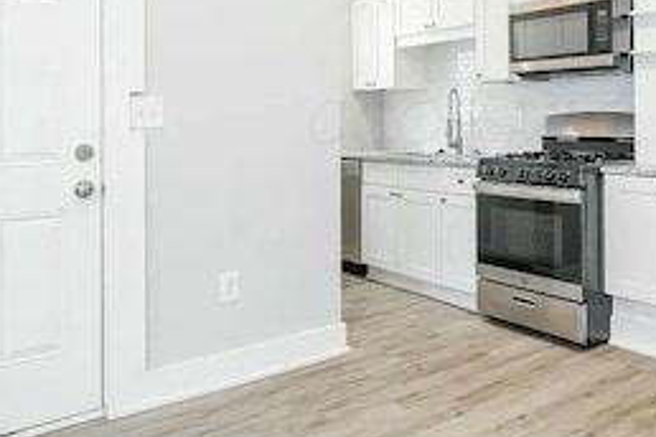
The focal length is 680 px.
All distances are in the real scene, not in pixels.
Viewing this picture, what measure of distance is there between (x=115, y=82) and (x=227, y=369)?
1.34m

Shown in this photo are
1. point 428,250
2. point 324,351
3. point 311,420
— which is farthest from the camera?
point 428,250

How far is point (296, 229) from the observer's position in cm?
342

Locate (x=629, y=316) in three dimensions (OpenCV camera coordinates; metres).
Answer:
(1.59, 0.51, 3.43)

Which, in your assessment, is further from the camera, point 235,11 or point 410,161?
point 410,161

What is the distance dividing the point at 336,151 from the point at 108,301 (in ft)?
3.97

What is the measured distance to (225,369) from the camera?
10.8ft

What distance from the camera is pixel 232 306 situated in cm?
330

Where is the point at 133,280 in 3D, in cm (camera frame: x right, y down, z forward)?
(-75, 22, 304)

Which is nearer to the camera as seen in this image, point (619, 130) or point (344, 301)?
point (619, 130)

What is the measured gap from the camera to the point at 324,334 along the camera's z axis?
3551 millimetres

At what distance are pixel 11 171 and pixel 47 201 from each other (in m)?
0.17

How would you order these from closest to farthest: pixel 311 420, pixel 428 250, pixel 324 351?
pixel 311 420
pixel 324 351
pixel 428 250

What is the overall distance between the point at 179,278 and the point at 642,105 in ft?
7.98

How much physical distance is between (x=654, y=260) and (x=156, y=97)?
2419 mm

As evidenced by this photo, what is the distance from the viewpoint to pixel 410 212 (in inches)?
182

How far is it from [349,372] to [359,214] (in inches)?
76.9

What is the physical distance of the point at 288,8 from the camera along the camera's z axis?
3256mm

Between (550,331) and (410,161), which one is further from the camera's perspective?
(410,161)

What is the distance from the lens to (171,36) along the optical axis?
3.00m

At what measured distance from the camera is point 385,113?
19.6 feet

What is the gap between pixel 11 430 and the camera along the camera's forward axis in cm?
292

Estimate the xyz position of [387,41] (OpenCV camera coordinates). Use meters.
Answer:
(0.49, -1.42, 5.31)
